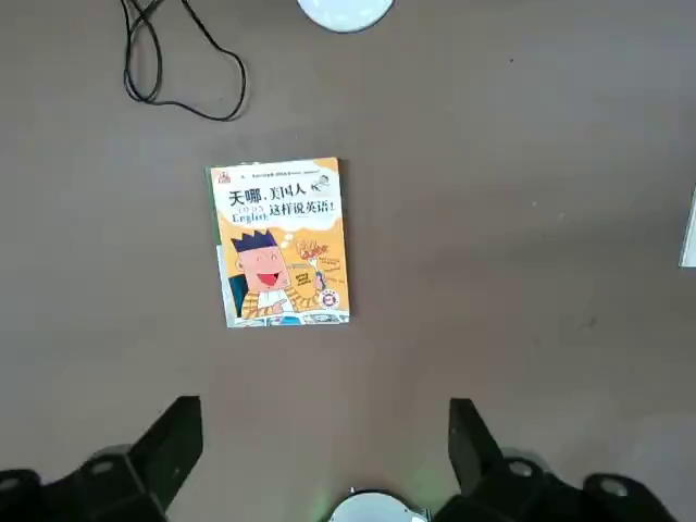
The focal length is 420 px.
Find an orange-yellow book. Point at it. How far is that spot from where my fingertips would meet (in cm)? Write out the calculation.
Where the fingertips would meet: pixel (327, 404), depth ≈ 15.6 cm
Orange-yellow book: pixel (281, 243), depth ≈ 59.3 cm
Forward = object depth - fingertip depth = 59.3 - 15.6 = 43.7 cm
Right of the fingertips ≈ -8.8 cm
Down from the fingertips ≈ -8.4 cm
Distance = √(forward² + right² + down²) = √(43.7² + (-8.8)² + (-8.4)²) = 45.4 cm
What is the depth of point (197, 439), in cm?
14.2
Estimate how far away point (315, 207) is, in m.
0.579
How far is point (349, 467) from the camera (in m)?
0.714
